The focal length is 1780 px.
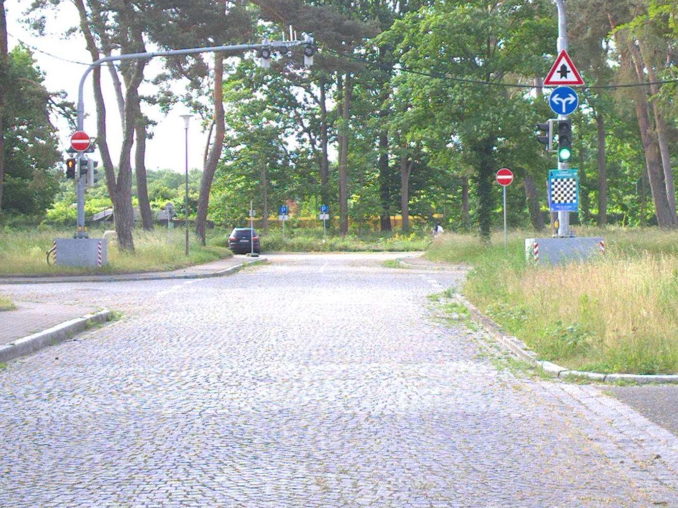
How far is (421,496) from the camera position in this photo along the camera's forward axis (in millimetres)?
9742

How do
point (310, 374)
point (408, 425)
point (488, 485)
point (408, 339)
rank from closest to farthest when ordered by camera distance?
1. point (488, 485)
2. point (408, 425)
3. point (310, 374)
4. point (408, 339)

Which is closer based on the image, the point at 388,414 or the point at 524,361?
the point at 388,414

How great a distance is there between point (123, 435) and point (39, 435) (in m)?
0.60

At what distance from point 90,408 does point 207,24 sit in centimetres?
4488

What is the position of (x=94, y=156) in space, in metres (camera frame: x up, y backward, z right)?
(3.14, -57.25, -7.89)

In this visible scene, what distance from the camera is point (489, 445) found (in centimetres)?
1222

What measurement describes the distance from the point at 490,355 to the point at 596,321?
5.28 ft

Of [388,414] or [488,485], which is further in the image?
[388,414]

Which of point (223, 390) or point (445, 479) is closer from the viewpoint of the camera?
point (445, 479)

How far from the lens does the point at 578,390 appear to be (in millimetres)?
16803

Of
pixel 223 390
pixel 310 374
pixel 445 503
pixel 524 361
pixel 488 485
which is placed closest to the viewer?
pixel 445 503

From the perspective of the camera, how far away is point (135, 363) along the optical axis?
1947 centimetres

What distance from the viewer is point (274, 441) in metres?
12.1

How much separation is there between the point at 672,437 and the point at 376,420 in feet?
7.22

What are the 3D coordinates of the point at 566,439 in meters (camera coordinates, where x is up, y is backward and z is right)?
(-1.30, -12.46, 1.60)

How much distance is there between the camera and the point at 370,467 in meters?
10.8

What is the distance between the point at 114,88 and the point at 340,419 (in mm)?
48329

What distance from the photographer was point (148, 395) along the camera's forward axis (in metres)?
15.5

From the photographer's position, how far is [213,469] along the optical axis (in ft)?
35.3

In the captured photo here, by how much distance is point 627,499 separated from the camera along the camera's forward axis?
33.0ft

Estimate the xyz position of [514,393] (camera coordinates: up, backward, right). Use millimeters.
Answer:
(-1231, -15700, 1554)

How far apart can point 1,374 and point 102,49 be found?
3583 cm
